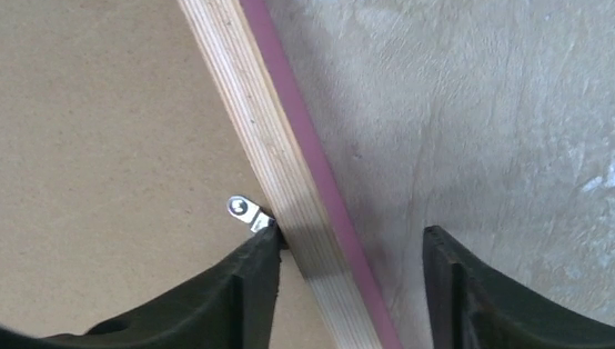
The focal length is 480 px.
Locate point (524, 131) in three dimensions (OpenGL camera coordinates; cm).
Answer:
(6.4, 1.3, -13.6)

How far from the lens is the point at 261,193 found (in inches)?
6.29

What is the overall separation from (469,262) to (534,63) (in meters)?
0.062

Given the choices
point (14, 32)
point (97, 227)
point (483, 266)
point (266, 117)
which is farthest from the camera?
point (97, 227)

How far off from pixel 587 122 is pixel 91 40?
5.89 inches

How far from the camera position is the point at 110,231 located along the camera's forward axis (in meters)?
0.177

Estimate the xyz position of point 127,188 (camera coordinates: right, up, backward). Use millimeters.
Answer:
(-60, -5, -170)

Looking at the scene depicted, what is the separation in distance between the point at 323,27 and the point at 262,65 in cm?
2.3

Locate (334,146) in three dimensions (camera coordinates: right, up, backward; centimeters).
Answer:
(0.9, 0.9, -15.0)

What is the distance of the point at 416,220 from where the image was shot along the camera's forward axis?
0.501 feet

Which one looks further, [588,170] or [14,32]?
[14,32]

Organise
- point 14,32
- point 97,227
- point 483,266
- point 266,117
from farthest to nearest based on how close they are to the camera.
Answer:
point 97,227, point 14,32, point 266,117, point 483,266

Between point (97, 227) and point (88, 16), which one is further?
point (97, 227)

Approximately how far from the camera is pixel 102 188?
171mm

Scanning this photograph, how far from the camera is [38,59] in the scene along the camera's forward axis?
0.159 meters

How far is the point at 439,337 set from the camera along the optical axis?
12.0 centimetres

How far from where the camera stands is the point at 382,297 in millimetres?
165

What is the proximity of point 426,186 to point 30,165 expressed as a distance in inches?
5.28

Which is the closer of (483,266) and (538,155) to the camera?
(483,266)

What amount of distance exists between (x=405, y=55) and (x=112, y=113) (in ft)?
0.309

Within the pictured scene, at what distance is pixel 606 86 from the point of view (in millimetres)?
127

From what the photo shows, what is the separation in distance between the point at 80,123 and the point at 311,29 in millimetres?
83

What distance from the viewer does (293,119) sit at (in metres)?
0.137
